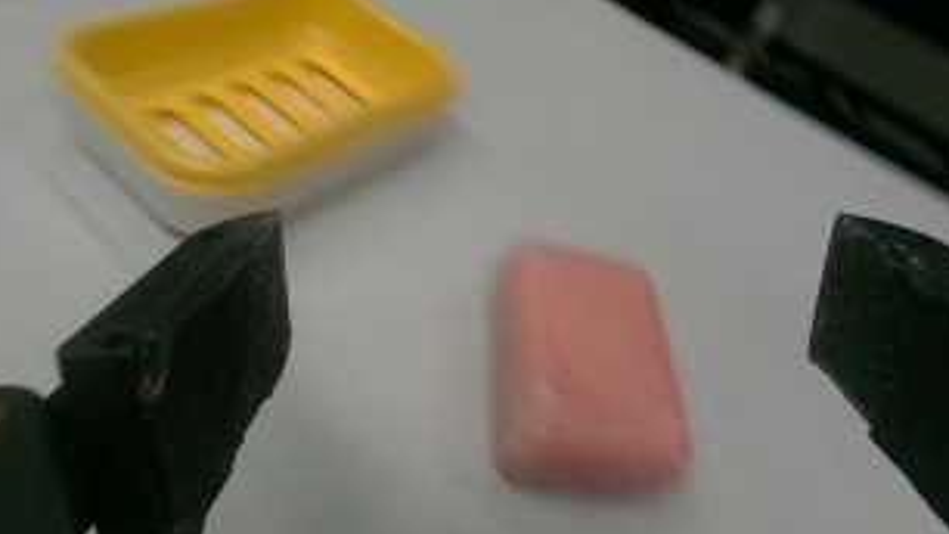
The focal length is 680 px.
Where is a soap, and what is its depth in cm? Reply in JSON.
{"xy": [587, 364], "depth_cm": 19.6}
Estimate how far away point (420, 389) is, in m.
0.209
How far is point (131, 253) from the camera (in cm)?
21.3
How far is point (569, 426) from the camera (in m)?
0.181
